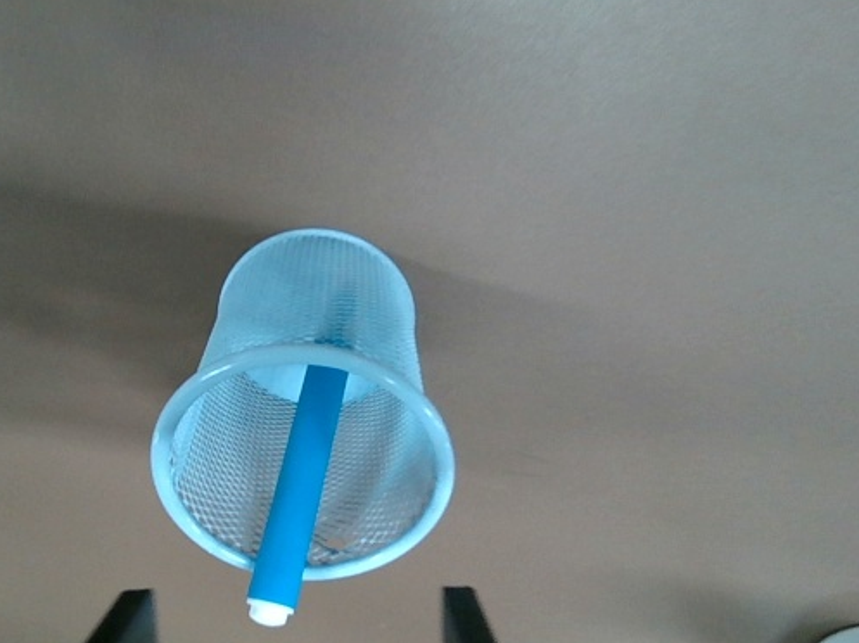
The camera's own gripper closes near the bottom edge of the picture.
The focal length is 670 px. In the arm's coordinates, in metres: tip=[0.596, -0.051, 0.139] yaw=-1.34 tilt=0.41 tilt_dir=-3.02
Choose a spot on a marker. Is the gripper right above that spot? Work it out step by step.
Marker: at (299, 493)
Where the gripper would land: (314, 478)
Offset right in the picture ≈ -0.005 m
Offset up in the picture ≈ -0.004 m
Picture right, in the arm's axes = (cos(yaw), sin(yaw)) = (cos(-1.34), sin(-1.34)) = (0.229, -0.973)
Picture up, in the arm's axes = (-sin(yaw), cos(yaw)) = (0.973, 0.229)
Move = offset right * picture right + offset up * picture up = -0.005 * (0.229, -0.973) + (-0.004) * (0.973, 0.229) = (-0.005, 0.004) m
Goal = tip + move = (0.596, -0.051) + (-0.005, 0.004) = (0.591, -0.047) m
Length of the move = sqrt((-0.005)^2 + 0.004^2) = 0.006 m
Lined up (within 0.02 m)? 0.006 < 0.02, so yes
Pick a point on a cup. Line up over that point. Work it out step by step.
Cup: at (346, 325)
Where the gripper would land: (314, 478)
Offset right in the picture ≈ 0.009 m
Offset up in the picture ≈ 0.044 m
Picture right, in the arm's axes = (cos(yaw), sin(yaw)) = (cos(-1.34), sin(-1.34)) = (0.229, -0.973)
Picture up, in the arm's axes = (-sin(yaw), cos(yaw)) = (0.973, 0.229)
Move = offset right * picture right + offset up * picture up = 0.009 * (0.229, -0.973) + 0.044 * (0.973, 0.229) = (0.045, 0.001) m
Goal = tip + move = (0.596, -0.051) + (0.045, 0.001) = (0.641, -0.050) m
Length of the move = sqrt(0.045^2 + 0.001^2) = 0.045 m
Lined up before moving (within 0.02 m)? 0.045 >= 0.02, so no
